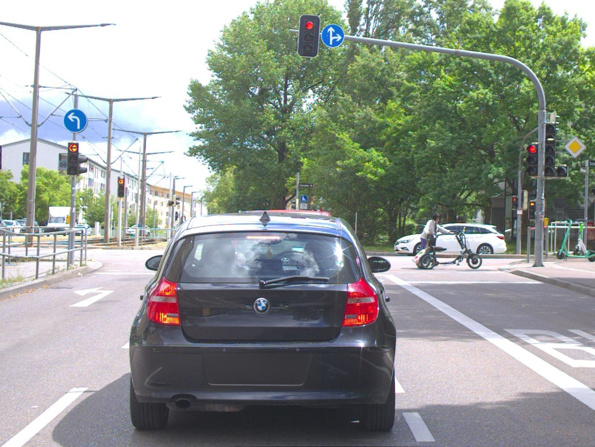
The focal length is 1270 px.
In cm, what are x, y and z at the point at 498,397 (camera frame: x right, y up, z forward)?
(160, -138, 1014)

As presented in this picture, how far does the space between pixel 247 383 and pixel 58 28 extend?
50144 mm

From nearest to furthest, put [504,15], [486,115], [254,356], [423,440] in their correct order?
[254,356] → [423,440] → [486,115] → [504,15]

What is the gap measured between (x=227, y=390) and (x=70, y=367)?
4.42 m

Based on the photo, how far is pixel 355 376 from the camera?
7.59m

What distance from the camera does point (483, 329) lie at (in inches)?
630

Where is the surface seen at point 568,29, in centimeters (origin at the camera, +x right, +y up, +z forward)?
(1333, 944, 6244)

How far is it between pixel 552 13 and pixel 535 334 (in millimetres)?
49388

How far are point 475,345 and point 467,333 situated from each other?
153 cm

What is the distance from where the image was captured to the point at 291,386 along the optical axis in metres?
7.68

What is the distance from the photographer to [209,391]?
7.62 meters

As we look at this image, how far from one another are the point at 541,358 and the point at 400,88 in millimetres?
61499

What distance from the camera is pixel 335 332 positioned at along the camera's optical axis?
7715 millimetres

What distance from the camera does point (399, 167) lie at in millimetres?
66664

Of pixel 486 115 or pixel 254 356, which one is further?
pixel 486 115

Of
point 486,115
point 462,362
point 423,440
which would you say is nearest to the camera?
point 423,440

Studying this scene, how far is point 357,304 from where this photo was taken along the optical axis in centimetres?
776

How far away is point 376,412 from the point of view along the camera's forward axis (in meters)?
7.96

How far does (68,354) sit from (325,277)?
5.16m

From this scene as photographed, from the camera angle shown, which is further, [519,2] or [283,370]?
[519,2]

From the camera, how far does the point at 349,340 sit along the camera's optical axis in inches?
308

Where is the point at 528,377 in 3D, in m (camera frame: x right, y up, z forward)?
(2.08, -1.37, 11.42)

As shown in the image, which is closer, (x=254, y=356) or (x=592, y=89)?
(x=254, y=356)
